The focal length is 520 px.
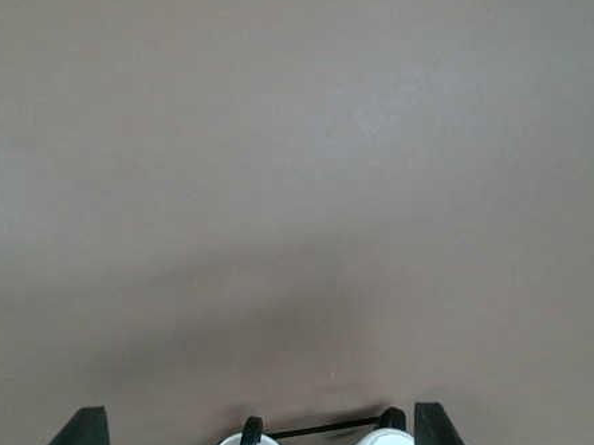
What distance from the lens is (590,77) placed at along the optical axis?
585 mm

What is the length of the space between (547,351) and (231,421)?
0.40 m

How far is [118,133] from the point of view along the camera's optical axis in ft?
2.01

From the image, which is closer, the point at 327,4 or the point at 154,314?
the point at 327,4

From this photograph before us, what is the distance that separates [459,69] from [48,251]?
1.750 feet

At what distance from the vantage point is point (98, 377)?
2.128ft

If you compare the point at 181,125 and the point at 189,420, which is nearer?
the point at 181,125

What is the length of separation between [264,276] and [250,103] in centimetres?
20.5

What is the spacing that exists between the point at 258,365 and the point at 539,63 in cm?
48.4

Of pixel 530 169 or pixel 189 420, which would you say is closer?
pixel 530 169

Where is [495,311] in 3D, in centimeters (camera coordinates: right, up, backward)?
(23.7, -10.7, -61.9)

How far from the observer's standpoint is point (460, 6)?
58.1 centimetres

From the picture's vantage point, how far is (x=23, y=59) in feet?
1.99

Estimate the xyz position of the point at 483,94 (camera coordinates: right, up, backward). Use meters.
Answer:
(0.213, 0.146, -0.592)

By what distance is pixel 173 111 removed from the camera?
0.61m

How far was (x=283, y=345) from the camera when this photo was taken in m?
0.64

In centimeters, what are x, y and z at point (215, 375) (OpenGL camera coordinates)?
(-10.2, -19.1, -64.3)

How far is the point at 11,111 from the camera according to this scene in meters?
0.61

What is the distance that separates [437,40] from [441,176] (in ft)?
0.50

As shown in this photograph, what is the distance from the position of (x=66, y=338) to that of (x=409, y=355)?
0.42m

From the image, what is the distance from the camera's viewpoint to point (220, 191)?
24.25 inches
